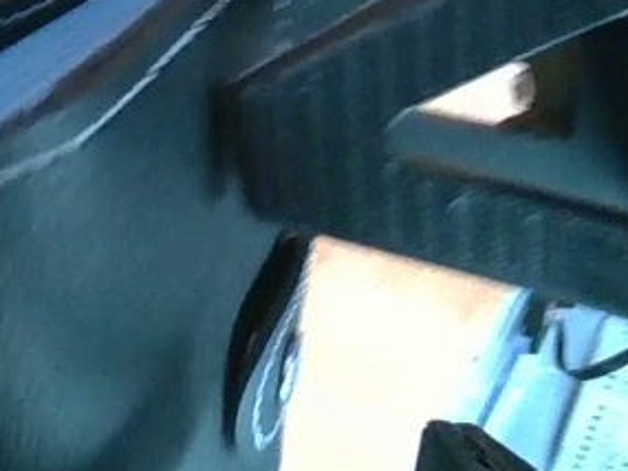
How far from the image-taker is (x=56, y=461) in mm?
82

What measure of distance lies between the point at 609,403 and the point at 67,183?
908mm

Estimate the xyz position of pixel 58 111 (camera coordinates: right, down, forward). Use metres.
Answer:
(-0.021, -0.010, 0.070)

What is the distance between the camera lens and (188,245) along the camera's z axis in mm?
95

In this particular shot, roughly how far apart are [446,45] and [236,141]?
2.3cm

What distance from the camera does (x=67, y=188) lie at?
2.83 inches

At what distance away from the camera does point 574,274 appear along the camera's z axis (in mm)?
96

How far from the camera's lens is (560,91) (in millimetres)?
132

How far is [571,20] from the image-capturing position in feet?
0.28

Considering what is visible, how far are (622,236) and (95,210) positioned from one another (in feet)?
0.18

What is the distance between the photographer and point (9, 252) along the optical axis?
6.8 cm

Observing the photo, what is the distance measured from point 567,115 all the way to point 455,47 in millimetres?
50

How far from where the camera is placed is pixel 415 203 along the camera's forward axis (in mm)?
93

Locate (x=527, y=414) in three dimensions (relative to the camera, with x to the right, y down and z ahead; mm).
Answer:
(150, 127, 670)

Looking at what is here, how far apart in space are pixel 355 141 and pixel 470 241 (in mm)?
16

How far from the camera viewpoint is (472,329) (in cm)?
40.1

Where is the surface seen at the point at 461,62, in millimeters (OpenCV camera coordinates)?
(14, -17, 87)
